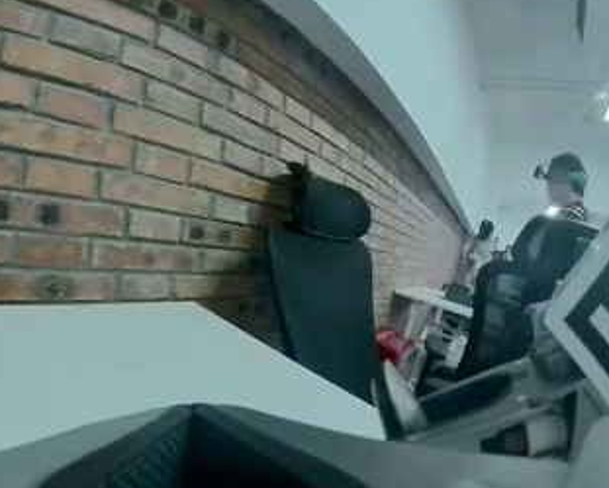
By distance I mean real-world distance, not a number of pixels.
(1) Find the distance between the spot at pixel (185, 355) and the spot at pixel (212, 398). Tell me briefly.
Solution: Best guess: 0.094 meters.
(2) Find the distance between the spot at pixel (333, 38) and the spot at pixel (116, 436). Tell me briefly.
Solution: Best guess: 0.845 meters.
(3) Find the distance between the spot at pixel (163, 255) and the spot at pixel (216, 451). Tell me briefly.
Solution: Best guess: 0.493 meters.
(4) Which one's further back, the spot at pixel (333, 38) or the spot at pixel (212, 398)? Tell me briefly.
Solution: The spot at pixel (333, 38) is farther.
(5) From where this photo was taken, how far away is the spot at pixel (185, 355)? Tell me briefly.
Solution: I'd say 0.350 meters.
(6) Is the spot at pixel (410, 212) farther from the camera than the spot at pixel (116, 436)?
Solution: Yes.
